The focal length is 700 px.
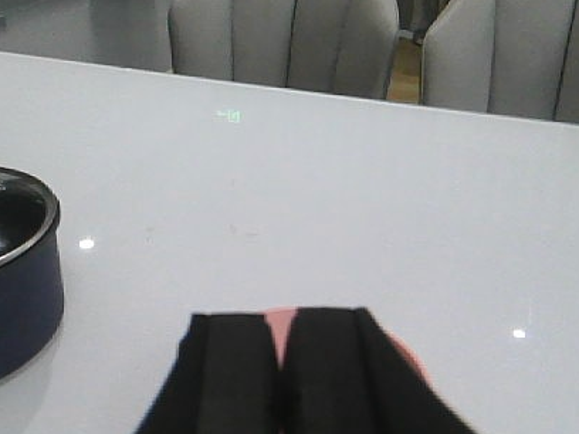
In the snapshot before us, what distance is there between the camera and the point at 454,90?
127.4cm

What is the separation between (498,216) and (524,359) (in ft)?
0.674

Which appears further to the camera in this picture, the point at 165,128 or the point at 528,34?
the point at 528,34

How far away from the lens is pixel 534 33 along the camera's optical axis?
50.14 inches

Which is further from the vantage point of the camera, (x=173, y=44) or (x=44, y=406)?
(x=173, y=44)

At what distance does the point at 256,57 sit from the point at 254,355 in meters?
1.415

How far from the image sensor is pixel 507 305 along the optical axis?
1.807 ft

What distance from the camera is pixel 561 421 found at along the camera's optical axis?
44.8 centimetres

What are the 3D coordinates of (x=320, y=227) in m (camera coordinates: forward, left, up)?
(0.648, -0.028, -0.010)

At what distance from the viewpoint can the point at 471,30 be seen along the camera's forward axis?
125.7 centimetres

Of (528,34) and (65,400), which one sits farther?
(528,34)

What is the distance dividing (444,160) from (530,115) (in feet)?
2.023

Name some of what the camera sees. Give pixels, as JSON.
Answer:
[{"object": "bowl", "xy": [281, 328]}]

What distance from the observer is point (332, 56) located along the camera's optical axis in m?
1.406

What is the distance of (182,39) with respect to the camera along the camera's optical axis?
55.40 inches

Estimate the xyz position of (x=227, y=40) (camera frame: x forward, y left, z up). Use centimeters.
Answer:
(145.2, 13.0, 37.3)

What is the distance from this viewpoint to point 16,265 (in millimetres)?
424

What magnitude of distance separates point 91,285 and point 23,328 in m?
0.104
